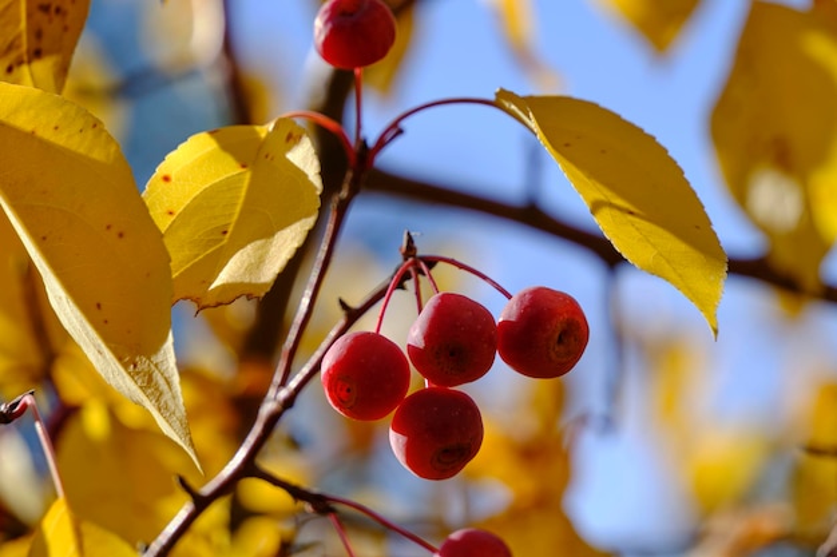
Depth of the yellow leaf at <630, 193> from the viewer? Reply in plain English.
The depth of the yellow leaf at <630, 193> is 218mm.

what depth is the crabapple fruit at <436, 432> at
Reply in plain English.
Seen from the camera, the crabapple fruit at <436, 432> lies at a depth of 224mm.

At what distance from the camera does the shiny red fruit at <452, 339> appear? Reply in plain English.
Relative to the camera, the shiny red fruit at <452, 339> sits at a depth of 220mm.

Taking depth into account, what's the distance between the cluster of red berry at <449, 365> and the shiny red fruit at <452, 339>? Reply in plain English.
Straight-line distance, the cluster of red berry at <449, 365> to the shiny red fruit at <452, 339>: 4mm.

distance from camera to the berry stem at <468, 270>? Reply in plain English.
The estimated depth of the berry stem at <468, 270> from the camera is 238mm.

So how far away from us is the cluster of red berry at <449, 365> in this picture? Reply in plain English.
In camera coordinates, the cluster of red berry at <449, 365> has a depth of 223mm.

